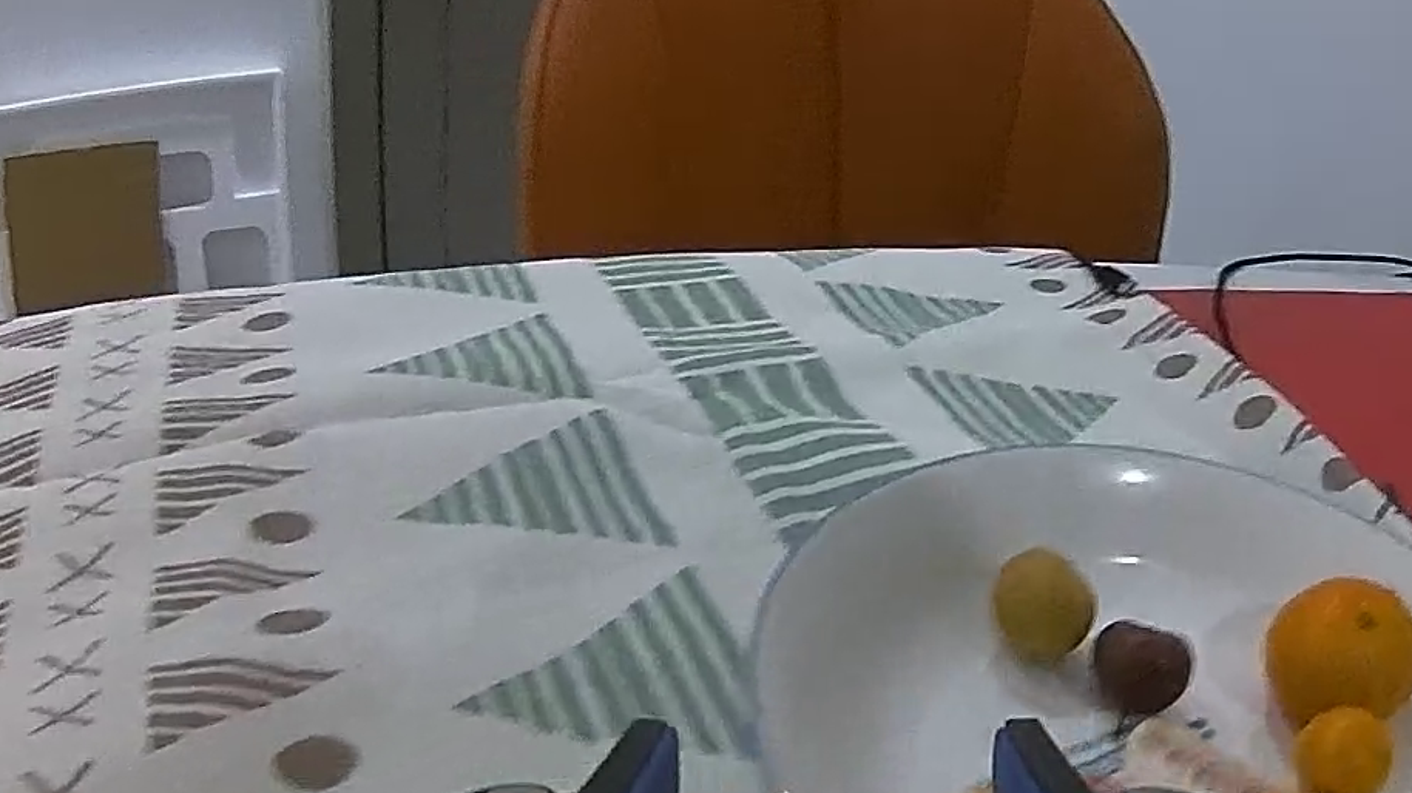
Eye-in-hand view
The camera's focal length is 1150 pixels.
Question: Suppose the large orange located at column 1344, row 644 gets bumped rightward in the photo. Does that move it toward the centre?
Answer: no

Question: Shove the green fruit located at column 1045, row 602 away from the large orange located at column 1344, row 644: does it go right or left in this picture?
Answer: left

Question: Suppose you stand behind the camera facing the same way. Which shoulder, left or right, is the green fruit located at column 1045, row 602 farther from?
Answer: left

